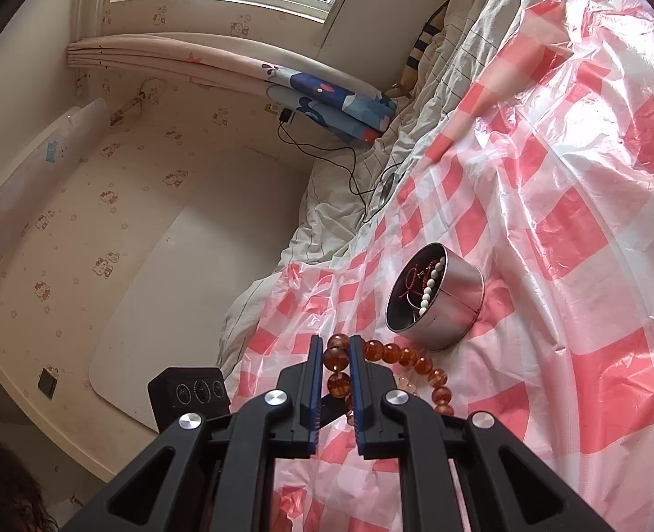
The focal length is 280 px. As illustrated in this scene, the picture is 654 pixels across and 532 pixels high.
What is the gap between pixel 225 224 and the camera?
1108 millimetres

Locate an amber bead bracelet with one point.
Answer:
[389, 351]

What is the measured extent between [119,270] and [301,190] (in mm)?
905

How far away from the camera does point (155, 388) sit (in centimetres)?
17.3

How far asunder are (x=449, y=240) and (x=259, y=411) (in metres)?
0.310

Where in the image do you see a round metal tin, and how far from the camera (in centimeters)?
[451,308], 21.4 centimeters

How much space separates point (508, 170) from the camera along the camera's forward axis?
223mm

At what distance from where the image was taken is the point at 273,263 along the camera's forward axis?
1.099 m

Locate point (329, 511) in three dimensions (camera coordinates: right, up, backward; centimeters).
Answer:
(0.0, -26.1, -21.0)

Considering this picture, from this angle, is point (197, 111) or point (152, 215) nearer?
point (152, 215)

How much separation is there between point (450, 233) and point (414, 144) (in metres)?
0.456

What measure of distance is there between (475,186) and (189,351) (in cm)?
92.9

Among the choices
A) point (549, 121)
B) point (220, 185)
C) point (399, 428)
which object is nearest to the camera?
point (399, 428)

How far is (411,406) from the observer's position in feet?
0.239

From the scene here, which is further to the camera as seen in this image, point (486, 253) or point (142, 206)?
point (142, 206)

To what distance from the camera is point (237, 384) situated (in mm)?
566

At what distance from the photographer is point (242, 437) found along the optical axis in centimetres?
5.9

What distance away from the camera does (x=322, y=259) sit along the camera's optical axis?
0.847 metres

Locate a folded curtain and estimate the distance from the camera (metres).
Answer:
(326, 96), 0.817 metres

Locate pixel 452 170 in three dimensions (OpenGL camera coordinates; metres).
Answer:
(0.180, 0.140, -0.356)
